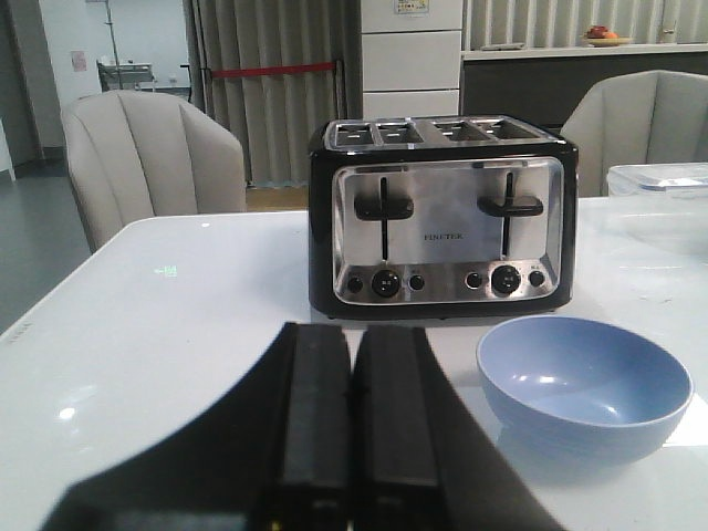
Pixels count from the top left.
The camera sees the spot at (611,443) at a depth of 31.4 centimetres.
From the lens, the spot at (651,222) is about 76.6 centimetres away.
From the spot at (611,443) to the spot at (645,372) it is 9.8 centimetres.
